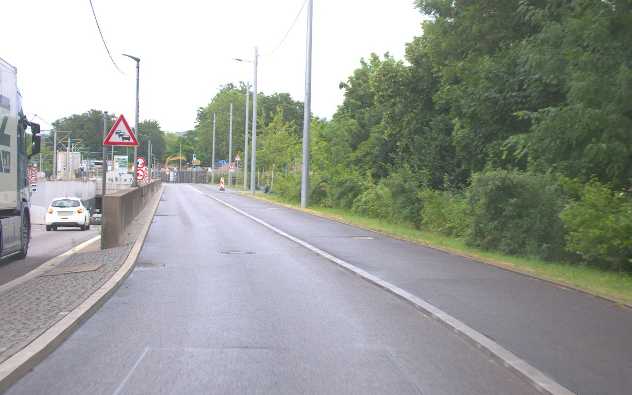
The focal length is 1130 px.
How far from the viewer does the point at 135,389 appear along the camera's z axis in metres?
8.37

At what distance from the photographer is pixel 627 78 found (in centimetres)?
2754

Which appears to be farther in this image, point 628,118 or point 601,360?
point 628,118

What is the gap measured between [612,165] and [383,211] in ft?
58.5

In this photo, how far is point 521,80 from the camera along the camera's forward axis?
28241 mm

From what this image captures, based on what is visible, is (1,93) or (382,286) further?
(1,93)

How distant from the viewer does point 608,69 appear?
978 inches

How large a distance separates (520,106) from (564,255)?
5980 mm

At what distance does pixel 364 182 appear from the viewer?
47.6 metres

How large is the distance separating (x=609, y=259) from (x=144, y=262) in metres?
8.75

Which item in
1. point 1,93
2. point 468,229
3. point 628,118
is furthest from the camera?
point 468,229

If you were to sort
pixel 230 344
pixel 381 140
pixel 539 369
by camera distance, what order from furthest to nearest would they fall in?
pixel 381 140
pixel 230 344
pixel 539 369

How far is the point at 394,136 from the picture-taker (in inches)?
2180

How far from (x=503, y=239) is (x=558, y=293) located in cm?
765

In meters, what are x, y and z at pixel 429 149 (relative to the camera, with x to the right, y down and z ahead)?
(4.69, -1.76, 46.00)

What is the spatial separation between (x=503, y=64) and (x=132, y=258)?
51.6ft

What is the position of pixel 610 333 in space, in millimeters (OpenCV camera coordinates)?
(2903, 1360, 11051)

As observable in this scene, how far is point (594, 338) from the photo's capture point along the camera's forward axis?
10802mm

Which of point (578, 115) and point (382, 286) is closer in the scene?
point (382, 286)

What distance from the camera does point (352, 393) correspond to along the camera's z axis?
8327 millimetres

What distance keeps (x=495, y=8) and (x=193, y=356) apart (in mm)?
24958

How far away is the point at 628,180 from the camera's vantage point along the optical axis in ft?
82.3

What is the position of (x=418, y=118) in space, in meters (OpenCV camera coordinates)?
(4.57, -3.25, 49.34)
